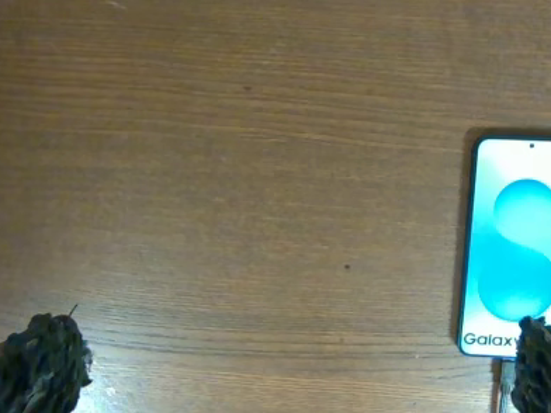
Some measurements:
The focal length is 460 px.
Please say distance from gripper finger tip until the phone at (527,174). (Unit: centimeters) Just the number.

27

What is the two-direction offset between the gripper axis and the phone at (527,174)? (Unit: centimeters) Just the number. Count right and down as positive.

[15, 6]

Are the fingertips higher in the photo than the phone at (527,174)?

no

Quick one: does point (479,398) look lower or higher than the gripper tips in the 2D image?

lower

